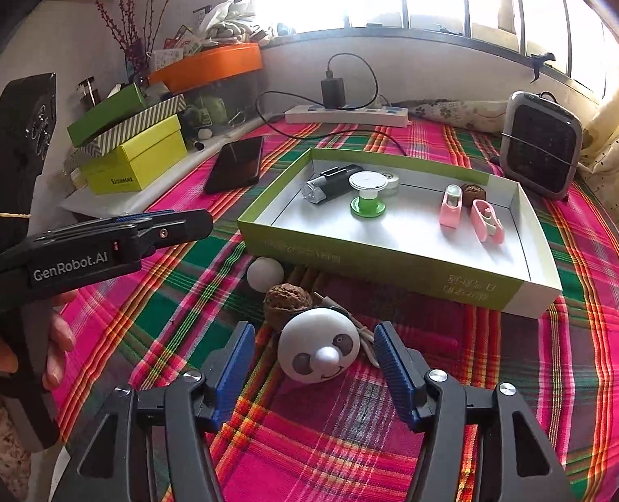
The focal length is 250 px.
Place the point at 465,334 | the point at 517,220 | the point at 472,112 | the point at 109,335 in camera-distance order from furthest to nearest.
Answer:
the point at 472,112, the point at 517,220, the point at 109,335, the point at 465,334

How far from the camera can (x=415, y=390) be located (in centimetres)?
6.4

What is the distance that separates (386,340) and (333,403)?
0.06m

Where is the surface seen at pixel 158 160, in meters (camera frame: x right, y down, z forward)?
(-0.289, -0.178, 0.399)

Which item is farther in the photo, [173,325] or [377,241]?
[377,241]

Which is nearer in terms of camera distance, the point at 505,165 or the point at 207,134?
the point at 505,165

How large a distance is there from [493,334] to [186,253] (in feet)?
0.88

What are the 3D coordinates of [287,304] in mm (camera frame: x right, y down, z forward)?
(-13, 30, 140)

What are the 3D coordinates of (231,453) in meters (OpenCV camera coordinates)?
(-0.044, 0.111, 0.100)

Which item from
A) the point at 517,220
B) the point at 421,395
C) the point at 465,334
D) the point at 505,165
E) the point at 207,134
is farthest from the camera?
the point at 207,134

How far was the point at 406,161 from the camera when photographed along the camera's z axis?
239 mm

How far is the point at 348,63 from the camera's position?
1.542ft

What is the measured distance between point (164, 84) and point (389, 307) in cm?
66.5

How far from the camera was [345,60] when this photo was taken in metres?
0.47

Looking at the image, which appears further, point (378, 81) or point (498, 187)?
point (378, 81)

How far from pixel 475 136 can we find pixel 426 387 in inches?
20.56

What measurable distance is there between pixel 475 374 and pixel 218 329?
17.2cm

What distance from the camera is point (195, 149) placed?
19.20 inches

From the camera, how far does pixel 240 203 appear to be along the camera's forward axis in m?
0.28

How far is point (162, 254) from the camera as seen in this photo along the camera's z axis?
23.3 centimetres

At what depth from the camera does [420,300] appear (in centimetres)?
15.7

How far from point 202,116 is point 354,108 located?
353mm

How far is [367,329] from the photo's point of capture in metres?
0.15
